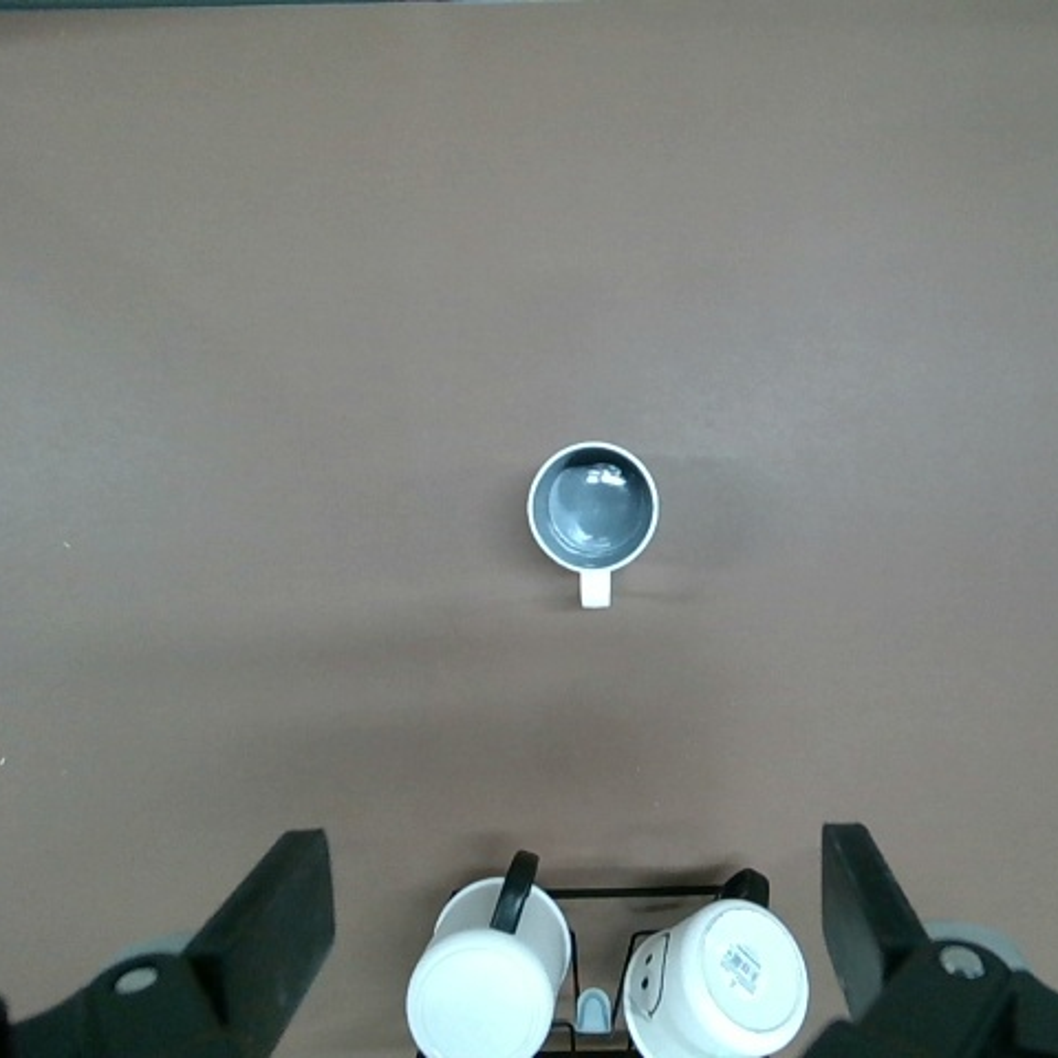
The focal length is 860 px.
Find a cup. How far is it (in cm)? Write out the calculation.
Pixel: (492, 968)
Opposite edges: (432, 940), (562, 981)
Apparent size = √((562 − 432)² + (981 − 940)²) = 136 px
Actual size ≈ 8.7 cm
Depth = focal length × actual size / apparent size = 860 × 8.7 / 136 = 55.0 cm
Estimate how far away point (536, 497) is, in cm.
57.9
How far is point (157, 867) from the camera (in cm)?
65.1
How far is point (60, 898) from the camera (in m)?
0.653
